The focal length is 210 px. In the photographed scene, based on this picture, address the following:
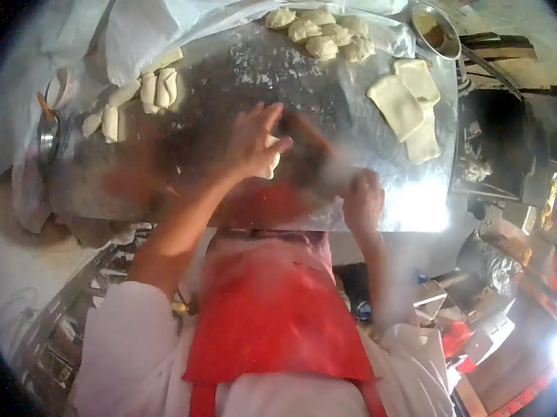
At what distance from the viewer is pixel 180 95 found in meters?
0.406

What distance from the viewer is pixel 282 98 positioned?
0.422 m

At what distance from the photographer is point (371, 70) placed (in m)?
0.402

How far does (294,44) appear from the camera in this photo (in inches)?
15.06

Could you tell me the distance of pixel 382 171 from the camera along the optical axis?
0.478m

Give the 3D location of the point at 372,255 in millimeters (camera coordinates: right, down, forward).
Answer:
(191, 96, 400)

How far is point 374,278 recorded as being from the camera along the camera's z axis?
401 millimetres

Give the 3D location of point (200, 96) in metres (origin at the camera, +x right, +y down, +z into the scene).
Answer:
(-0.179, -0.250, 0.409)

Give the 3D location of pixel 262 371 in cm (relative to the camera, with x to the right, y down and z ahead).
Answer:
(-1.8, 15.0, 15.4)

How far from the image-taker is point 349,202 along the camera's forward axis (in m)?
0.434

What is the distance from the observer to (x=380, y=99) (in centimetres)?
42.0

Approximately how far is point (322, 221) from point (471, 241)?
1.925 m

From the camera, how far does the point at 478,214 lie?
1320 mm

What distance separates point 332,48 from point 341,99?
0.408 ft

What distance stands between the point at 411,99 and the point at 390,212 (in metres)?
0.310
